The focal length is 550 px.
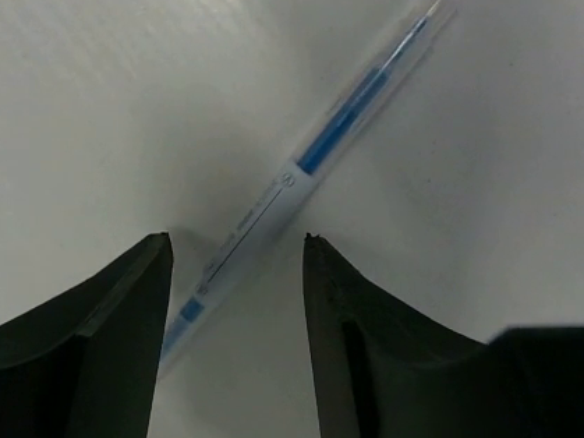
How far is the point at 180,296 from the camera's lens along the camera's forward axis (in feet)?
0.538

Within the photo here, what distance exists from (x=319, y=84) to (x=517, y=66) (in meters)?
0.049

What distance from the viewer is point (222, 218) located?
15.3 centimetres

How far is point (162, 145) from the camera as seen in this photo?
0.476 feet

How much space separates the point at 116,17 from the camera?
13.2 centimetres

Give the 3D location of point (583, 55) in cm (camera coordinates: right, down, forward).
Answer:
(7.1, -4.0, 13.4)

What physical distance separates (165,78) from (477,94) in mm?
80

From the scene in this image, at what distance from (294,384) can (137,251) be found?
7.3 cm

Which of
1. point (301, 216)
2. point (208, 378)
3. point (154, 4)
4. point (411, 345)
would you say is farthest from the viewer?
point (208, 378)

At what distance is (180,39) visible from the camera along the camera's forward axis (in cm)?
13.4

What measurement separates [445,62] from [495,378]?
0.356 feet

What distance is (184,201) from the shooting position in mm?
152

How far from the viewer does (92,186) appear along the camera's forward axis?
0.150 meters

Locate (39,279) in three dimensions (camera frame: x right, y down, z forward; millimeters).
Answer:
(-77, 18, 163)

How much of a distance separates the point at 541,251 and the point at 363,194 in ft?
0.171

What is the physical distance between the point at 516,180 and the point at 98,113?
0.113 m

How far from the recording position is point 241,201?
0.151 metres

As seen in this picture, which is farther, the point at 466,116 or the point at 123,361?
the point at 466,116

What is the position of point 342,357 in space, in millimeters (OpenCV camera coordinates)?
(8, 22, 91)

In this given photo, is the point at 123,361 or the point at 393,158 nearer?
the point at 123,361

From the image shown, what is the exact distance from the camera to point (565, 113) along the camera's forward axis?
0.459ft

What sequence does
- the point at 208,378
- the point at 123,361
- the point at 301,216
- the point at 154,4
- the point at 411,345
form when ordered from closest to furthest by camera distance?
the point at 411,345
the point at 123,361
the point at 154,4
the point at 301,216
the point at 208,378
